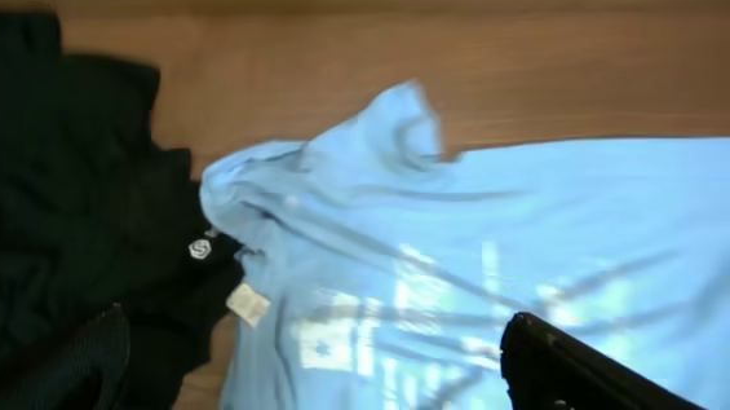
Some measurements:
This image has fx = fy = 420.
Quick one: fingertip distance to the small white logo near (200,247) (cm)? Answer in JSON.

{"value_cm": 30.0}

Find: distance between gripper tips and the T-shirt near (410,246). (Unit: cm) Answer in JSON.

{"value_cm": 34.3}

